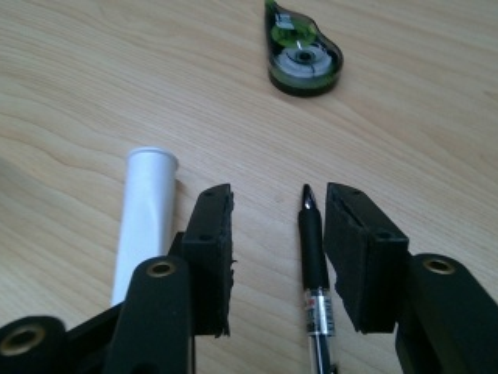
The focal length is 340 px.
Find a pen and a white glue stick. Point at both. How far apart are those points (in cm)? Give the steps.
Pen: pixel (319, 326), depth ≈ 14.0 cm
White glue stick: pixel (147, 225), depth ≈ 15.0 cm
Offset across the image ≈ 8.5 cm
Depth offset = 15.0 − 14.0 = 1.0 cm
Straight-line distance = √(offset across the image² + depth offset²) = √(8.5² + 1.0²) = 8.6 cm
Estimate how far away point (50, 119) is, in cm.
20.9
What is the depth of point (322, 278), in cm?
14.9
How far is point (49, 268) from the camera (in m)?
0.160
